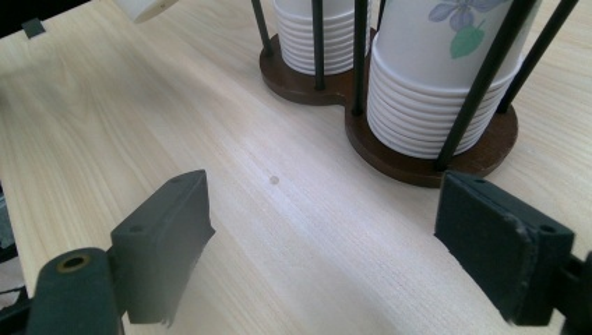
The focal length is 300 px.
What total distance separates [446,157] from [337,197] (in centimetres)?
6.5

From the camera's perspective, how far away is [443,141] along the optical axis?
6.55 inches

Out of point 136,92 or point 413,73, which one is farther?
point 136,92

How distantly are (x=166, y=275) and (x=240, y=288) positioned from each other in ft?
0.33

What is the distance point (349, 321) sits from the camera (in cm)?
14.6

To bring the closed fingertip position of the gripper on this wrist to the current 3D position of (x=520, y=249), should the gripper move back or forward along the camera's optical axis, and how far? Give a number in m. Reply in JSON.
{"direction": "back", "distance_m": 0.047}

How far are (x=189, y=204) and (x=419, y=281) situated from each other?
125 mm

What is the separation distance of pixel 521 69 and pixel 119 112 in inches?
11.54

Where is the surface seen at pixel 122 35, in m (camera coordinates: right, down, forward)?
(-0.194, -0.148, 0.338)

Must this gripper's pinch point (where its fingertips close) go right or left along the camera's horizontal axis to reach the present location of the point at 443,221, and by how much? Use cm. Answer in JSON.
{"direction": "right", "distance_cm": 3.8}

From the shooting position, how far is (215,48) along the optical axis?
0.982ft

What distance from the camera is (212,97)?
25.5cm

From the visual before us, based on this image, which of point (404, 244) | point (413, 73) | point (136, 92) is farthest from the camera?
point (136, 92)

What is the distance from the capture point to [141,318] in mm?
68

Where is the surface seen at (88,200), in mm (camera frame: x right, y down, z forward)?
(-143, 23, 208)

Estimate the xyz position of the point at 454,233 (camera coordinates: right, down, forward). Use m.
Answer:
(0.047, 0.020, 0.089)

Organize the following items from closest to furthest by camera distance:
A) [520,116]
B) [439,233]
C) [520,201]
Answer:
[520,201]
[439,233]
[520,116]

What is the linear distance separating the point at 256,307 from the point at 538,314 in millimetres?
122

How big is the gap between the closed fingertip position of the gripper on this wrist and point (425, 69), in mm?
76

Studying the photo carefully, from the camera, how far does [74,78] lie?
29.9 cm

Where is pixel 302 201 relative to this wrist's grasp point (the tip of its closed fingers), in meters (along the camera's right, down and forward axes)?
(-0.005, 0.015, 0.075)

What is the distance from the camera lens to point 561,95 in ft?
0.69

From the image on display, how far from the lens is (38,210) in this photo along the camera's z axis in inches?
8.22

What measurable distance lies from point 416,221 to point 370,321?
0.197 feet

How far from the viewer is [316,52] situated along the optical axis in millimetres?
201

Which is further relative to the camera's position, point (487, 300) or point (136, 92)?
point (136, 92)

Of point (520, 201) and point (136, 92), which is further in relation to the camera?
point (136, 92)
